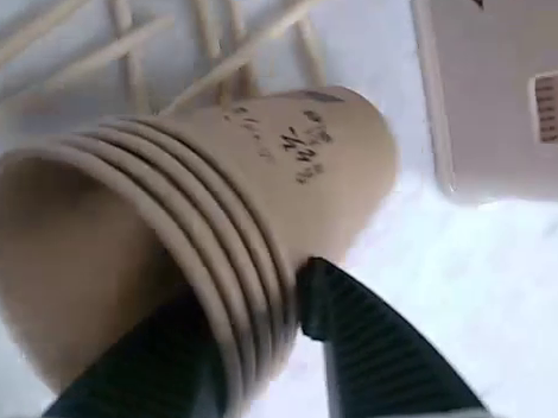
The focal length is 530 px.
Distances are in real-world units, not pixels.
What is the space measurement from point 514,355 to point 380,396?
7.62 inches

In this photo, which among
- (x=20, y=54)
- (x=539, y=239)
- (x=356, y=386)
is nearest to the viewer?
(x=356, y=386)

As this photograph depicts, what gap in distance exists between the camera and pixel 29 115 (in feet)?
0.597

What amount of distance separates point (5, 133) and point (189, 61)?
0.067m

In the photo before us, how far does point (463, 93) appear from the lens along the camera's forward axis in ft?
0.697

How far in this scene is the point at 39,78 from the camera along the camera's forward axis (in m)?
0.184

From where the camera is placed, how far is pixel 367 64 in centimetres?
21.9

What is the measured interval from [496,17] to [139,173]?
0.147 m

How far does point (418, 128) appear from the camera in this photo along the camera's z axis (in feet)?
0.751

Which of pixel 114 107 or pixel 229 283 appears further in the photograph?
pixel 114 107

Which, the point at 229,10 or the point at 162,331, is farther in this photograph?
the point at 229,10

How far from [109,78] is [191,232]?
0.349 feet

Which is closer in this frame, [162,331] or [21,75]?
[162,331]

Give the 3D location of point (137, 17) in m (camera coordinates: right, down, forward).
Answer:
(-0.050, -0.068, 0.191)

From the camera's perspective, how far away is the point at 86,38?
0.614 feet

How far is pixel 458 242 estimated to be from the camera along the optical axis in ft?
0.783

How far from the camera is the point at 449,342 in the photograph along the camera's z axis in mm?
241

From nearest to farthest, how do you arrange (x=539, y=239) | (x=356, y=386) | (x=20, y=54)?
(x=356, y=386)
(x=20, y=54)
(x=539, y=239)

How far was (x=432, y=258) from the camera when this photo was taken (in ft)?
0.771

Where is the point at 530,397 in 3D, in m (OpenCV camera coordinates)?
(0.121, 0.090, 0.257)

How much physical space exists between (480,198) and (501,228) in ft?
0.085

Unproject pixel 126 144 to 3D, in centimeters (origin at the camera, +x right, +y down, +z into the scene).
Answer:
(-3.2, -1.4, 11.5)

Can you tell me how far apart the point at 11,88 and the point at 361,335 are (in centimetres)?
14.6
